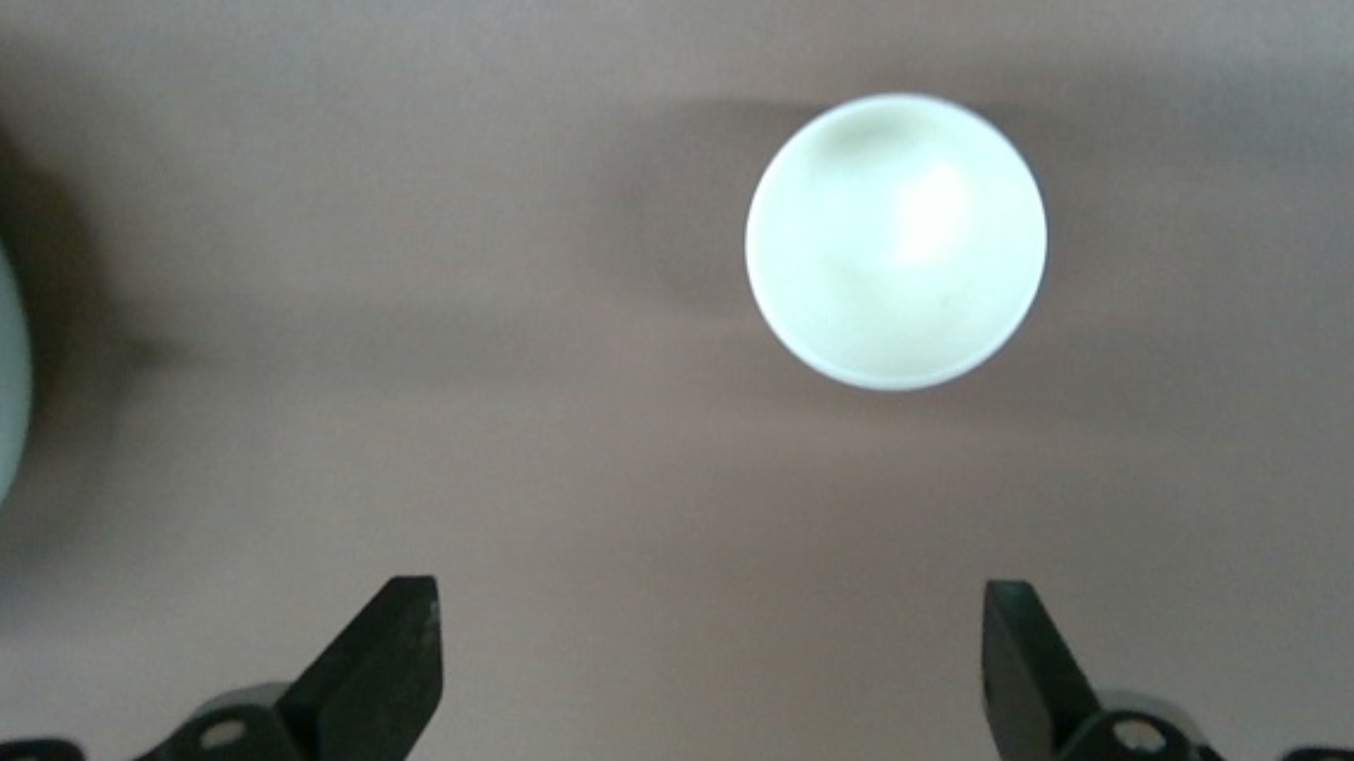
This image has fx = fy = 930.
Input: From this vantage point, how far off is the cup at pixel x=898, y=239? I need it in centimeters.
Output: 31 centimeters
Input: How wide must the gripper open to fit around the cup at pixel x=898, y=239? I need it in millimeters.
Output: 78 millimeters
